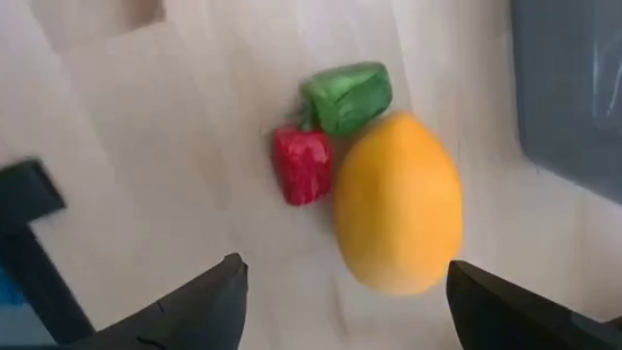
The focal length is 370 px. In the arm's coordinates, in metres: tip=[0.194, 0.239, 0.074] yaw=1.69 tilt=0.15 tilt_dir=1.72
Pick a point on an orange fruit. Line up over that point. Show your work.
Orange fruit: pixel (400, 205)
Spot straight below the gripper: (333, 225)
Gap right in the image ≈ 0.021 m
Gap up in the image ≈ 0.012 m
Image right, in the arm's axes = (cos(yaw), sin(yaw)) = (cos(1.69), sin(1.69)) = (-0.119, 0.993)
Image up, in the arm's axes = (-sin(yaw), cos(yaw)) = (-0.993, -0.119)
Move = gap right × image right + gap up × image up = 0.021 × (-0.119, 0.993) + 0.012 × (-0.993, -0.119) = (-0.014, 0.019) m
Goal = tip + move = (0.194, 0.239) + (-0.014, 0.019) = (0.180, 0.258) m
Distance to move = √((-0.014)² + 0.019²) = 0.024 m
Lined up before moving (within 0.02 m)? 0.024 ≥ 0.02, so no
